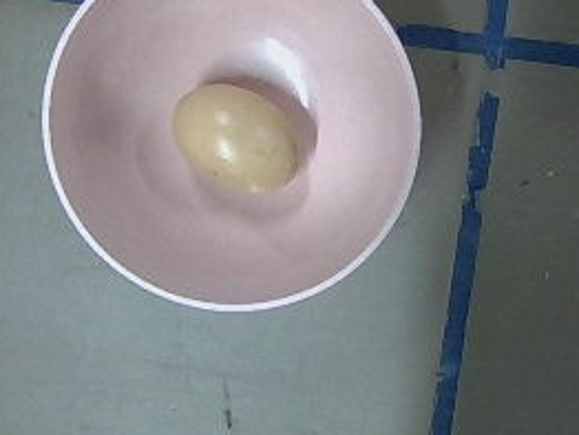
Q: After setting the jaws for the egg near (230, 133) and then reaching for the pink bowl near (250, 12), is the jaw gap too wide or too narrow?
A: too narrow
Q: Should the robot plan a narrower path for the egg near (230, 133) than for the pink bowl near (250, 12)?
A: yes
